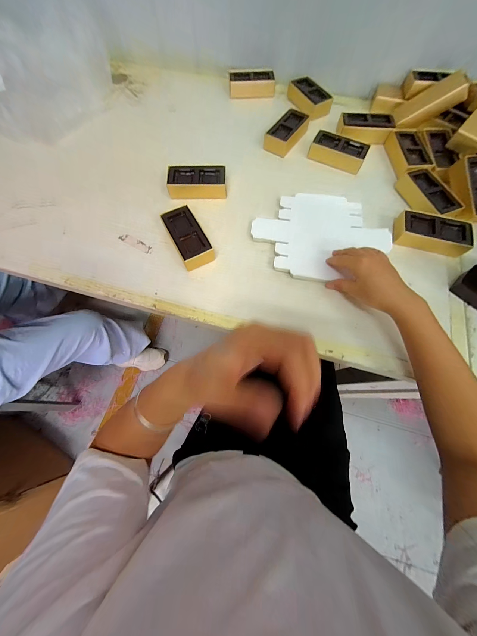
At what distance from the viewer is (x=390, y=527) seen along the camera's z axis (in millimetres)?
815

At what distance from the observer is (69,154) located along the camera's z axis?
1.542ft

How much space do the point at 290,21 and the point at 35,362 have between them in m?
1.058

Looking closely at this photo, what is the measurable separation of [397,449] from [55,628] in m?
1.120

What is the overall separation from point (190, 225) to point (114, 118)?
0.391 m

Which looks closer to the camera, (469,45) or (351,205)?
(351,205)

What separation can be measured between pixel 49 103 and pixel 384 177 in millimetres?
738

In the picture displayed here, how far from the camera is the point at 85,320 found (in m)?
0.629

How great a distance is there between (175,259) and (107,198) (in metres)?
0.210

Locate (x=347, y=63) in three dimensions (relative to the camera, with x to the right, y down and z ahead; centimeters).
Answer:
(27.0, -63.1, 53.8)

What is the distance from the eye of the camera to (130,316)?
1055mm

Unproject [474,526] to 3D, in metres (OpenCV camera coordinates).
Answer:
(0.217, 0.191, 0.200)

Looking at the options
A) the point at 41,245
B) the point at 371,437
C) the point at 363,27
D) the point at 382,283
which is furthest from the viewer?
the point at 371,437

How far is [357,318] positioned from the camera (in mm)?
352

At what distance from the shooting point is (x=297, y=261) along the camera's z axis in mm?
380

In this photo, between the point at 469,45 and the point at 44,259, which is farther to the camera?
the point at 469,45

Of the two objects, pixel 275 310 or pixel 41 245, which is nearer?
pixel 275 310

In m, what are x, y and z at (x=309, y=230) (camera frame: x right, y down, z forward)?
(0.134, -0.164, 0.406)

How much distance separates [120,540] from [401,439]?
3.522ft

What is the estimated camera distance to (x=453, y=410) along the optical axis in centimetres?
25.0

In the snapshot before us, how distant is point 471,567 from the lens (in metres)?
0.188

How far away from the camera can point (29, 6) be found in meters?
0.554

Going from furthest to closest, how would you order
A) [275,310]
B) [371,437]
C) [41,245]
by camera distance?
[371,437] → [41,245] → [275,310]
